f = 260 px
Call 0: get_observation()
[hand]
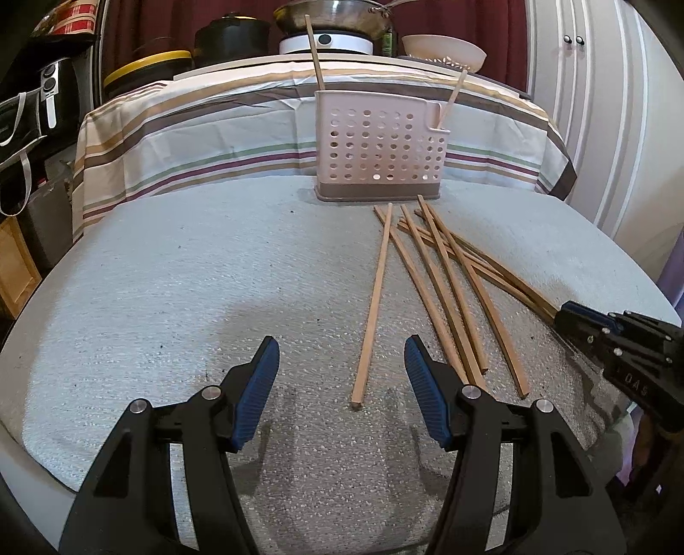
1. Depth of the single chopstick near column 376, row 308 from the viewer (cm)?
18.7 cm.
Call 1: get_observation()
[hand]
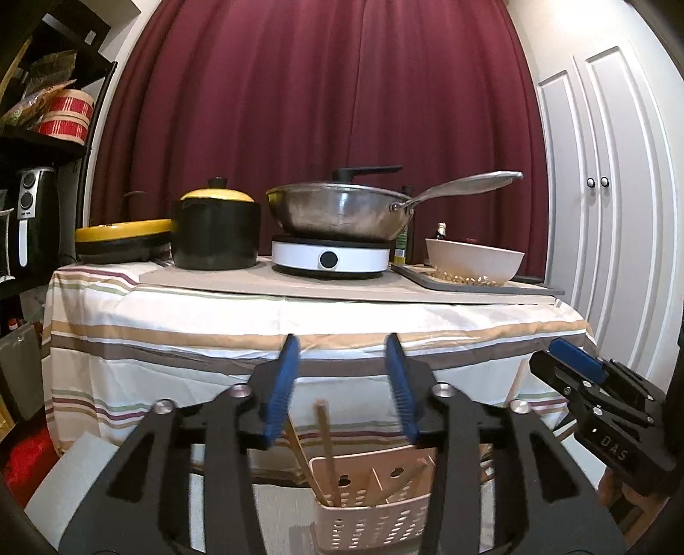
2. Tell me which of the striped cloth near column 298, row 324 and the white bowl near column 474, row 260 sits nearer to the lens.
The striped cloth.
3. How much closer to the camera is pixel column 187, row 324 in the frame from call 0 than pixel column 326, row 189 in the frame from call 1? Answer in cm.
25.8 cm.
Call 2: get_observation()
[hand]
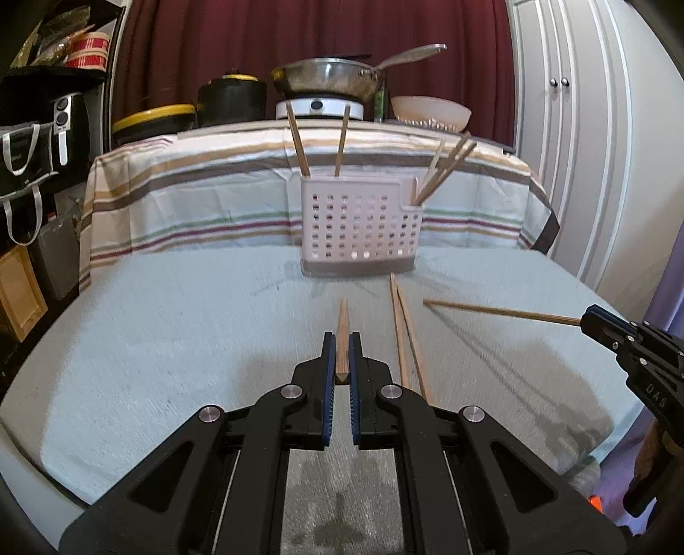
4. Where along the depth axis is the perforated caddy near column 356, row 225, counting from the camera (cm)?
37.5 cm.
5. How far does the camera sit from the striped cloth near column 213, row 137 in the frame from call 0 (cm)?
44.4 cm.
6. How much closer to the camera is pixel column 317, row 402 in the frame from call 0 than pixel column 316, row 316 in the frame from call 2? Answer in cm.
18.0 cm.
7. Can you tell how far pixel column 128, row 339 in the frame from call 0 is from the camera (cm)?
14.9 cm.
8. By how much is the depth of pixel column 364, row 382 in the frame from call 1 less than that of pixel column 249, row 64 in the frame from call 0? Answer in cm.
6.1 cm.
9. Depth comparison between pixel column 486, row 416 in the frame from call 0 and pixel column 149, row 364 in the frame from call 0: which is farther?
Pixel column 149, row 364 in the frame from call 0.
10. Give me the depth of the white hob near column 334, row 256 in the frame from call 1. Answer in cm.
45.0 cm.
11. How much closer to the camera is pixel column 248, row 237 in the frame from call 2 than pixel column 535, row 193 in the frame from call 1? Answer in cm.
15.6 cm.
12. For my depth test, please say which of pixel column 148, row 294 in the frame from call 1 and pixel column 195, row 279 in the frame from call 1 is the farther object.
Pixel column 195, row 279 in the frame from call 1.
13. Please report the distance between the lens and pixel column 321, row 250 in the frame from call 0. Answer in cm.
24.8 cm.
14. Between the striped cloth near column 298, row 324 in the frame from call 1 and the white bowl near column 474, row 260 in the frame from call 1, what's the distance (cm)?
33.8 cm.
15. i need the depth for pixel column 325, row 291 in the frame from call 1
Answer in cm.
43.0 cm.
